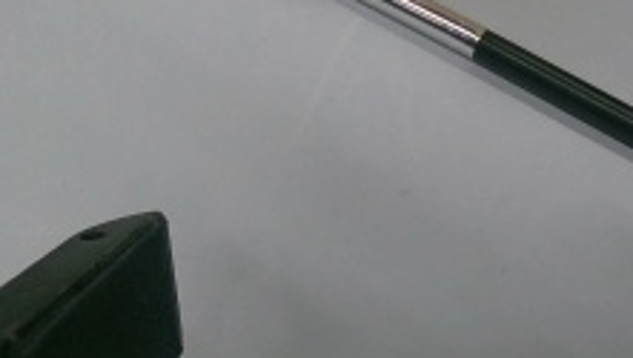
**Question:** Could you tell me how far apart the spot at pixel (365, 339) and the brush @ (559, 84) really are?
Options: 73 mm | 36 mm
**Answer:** 73 mm

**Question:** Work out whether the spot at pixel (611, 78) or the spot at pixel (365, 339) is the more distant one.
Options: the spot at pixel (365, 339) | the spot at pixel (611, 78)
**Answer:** the spot at pixel (611, 78)

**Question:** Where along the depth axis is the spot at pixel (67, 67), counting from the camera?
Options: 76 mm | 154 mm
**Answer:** 154 mm

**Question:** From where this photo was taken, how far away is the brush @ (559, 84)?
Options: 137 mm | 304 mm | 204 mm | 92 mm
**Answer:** 137 mm

